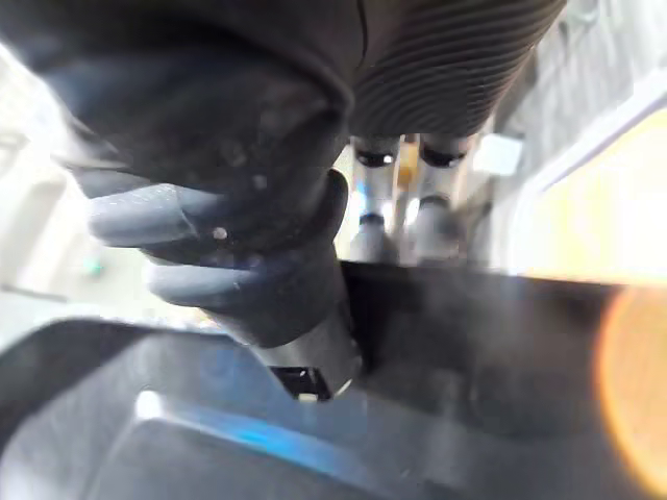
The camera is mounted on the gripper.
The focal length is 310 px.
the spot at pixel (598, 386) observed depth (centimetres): 11
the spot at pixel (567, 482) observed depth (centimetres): 10
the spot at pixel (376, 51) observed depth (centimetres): 7
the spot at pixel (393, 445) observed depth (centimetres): 12
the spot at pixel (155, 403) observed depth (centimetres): 17
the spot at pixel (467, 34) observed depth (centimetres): 7
